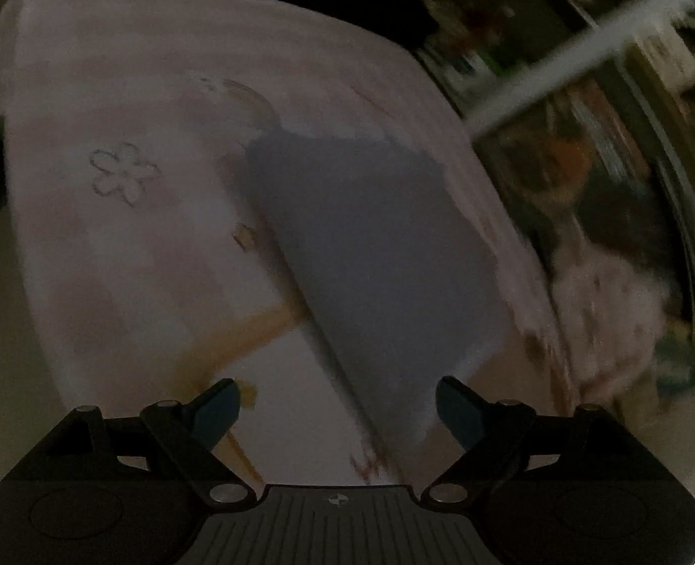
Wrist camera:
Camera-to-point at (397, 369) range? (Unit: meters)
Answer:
The camera is 0.221 metres from the point at (397, 369).
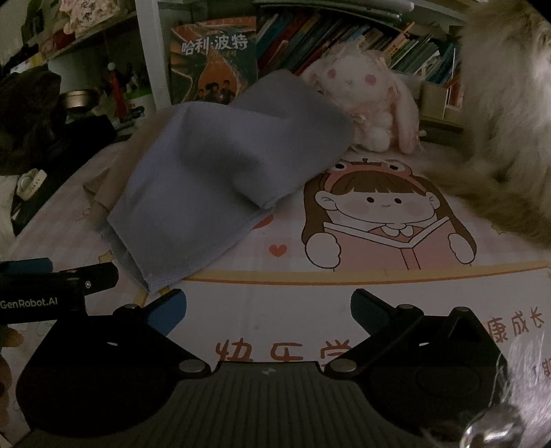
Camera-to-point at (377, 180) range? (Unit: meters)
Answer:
The camera is 0.319 metres from the point at (377, 180).
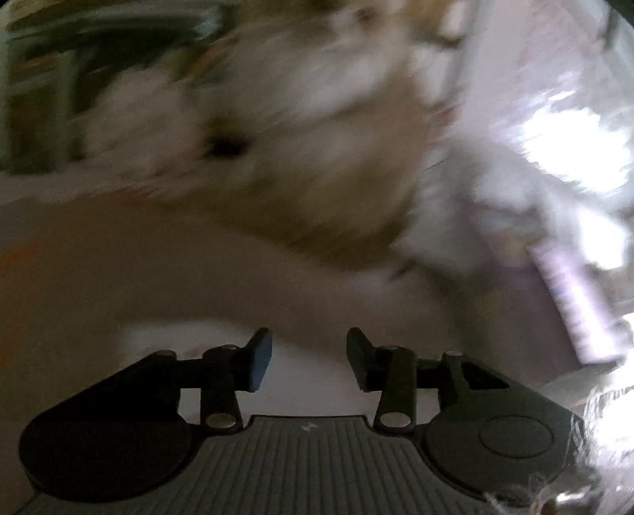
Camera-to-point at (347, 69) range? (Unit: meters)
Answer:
The camera is 0.241 metres from the point at (347, 69).
